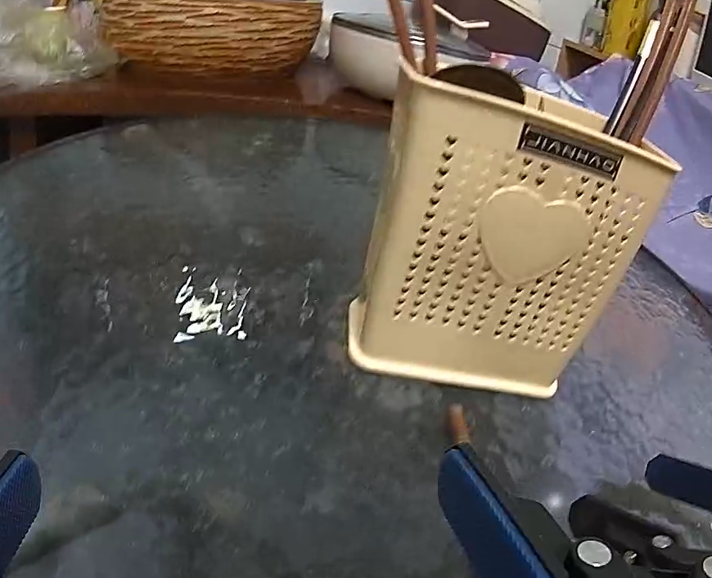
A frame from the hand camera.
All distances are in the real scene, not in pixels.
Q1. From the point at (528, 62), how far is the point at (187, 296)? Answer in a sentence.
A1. The Euclidean distance from the point at (528, 62) to the point at (187, 296) measures 33.7 inches.

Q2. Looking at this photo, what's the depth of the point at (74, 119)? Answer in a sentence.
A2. The distance from the camera to the point at (74, 119) is 28.3 inches.

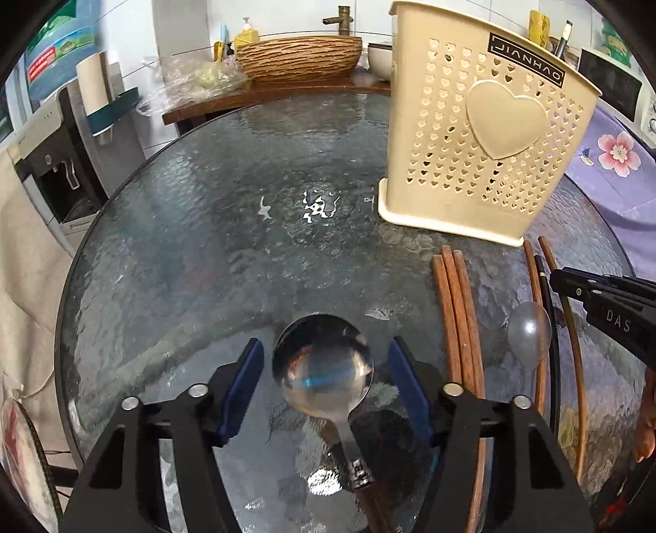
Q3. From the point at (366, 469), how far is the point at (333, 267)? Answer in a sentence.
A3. The Euclidean distance from the point at (366, 469) to the point at (333, 267) measures 4.7 inches.

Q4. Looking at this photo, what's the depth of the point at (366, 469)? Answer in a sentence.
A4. The distance from the camera to the point at (366, 469) is 3.4 inches.

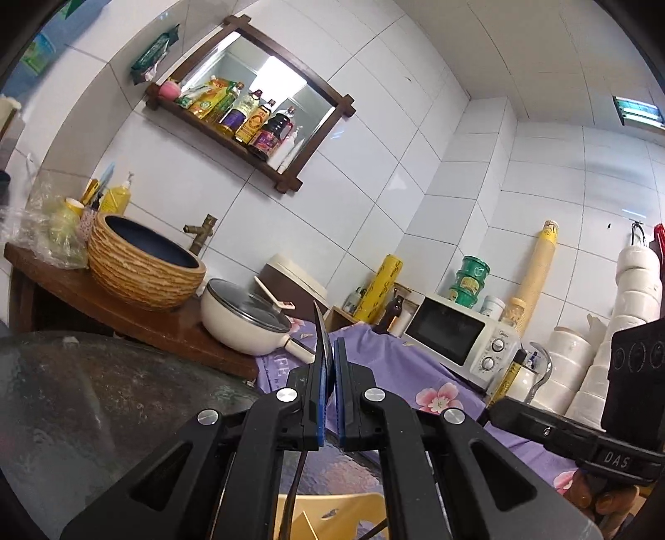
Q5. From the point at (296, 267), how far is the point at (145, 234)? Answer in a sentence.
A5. The Euclidean distance from the point at (296, 267) to the point at (145, 234) measures 22.6 inches.

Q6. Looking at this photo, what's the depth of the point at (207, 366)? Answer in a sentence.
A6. The distance from the camera to the point at (207, 366) is 19.8 inches.

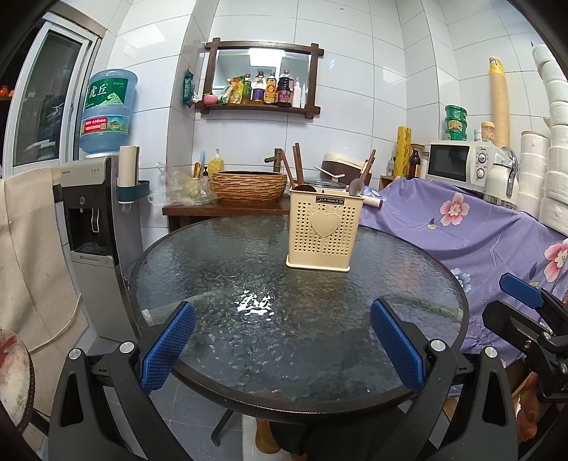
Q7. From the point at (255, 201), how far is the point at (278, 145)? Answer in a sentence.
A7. The Euclidean distance from the point at (255, 201) to the point at (278, 145) measures 20.5 inches.

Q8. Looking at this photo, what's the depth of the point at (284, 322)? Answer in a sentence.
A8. The distance from the camera to the point at (284, 322) is 11.3 inches.

